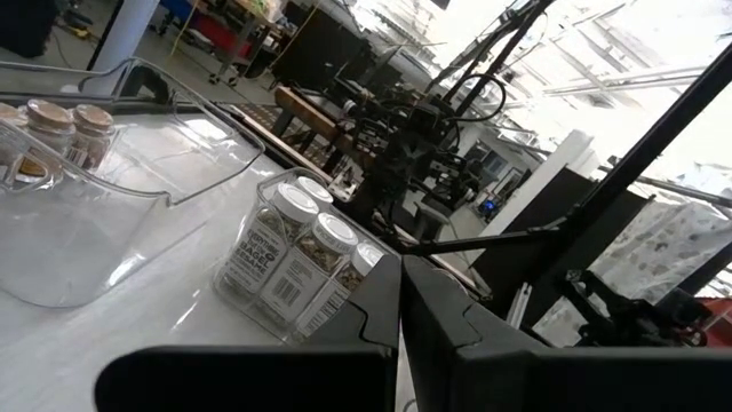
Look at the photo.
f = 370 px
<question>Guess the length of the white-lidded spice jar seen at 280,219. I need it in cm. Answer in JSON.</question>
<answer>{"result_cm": 11.3}</answer>
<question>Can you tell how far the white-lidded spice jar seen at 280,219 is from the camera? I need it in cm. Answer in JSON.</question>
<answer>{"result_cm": 33.6}</answer>
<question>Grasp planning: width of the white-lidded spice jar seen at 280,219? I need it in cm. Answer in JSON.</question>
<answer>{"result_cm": 4.6}</answer>
